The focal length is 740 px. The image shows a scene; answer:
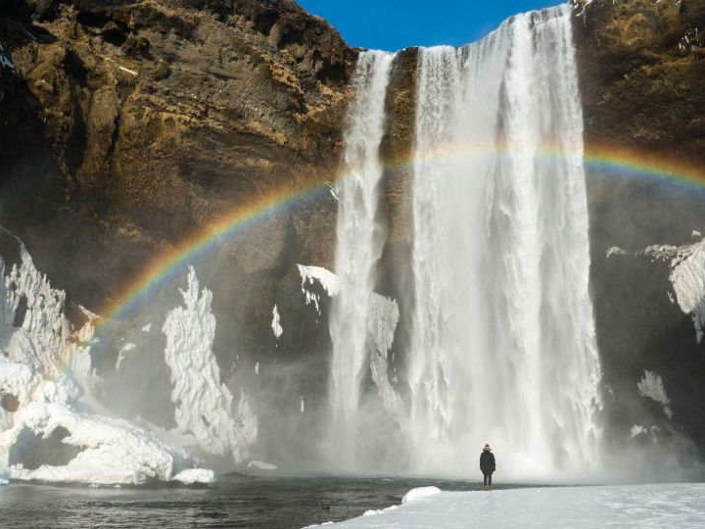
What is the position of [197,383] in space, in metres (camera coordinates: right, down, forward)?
(-6.35, 4.87, 30.04)

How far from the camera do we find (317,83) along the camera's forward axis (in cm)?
3452

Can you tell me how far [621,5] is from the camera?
96.5 ft

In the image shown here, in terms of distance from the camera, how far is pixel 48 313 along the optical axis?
2788 centimetres

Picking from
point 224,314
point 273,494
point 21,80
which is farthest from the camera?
point 224,314

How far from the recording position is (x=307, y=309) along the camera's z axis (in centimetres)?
3311

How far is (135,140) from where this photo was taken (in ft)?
96.1

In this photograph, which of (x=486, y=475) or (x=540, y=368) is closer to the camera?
(x=486, y=475)

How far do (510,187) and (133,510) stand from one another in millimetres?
23165

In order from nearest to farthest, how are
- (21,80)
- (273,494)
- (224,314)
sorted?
(273,494)
(21,80)
(224,314)

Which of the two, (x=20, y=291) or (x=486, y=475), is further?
(x=20, y=291)

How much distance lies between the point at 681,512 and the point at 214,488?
43.4 ft

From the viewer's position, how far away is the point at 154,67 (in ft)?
99.1

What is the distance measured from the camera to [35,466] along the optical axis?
20.4 m

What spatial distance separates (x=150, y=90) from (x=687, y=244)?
22.5m

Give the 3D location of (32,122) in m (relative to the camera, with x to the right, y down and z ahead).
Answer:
(-11.57, -5.12, 26.50)

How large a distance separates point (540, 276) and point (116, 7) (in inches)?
829

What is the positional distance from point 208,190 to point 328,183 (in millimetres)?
5970

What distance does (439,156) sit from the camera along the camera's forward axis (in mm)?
34471

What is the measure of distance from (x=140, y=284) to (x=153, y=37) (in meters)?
10.3

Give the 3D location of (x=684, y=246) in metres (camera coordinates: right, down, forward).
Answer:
(13.24, -0.72, 29.40)

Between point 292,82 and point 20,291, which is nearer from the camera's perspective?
point 20,291

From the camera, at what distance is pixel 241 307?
31.9 metres
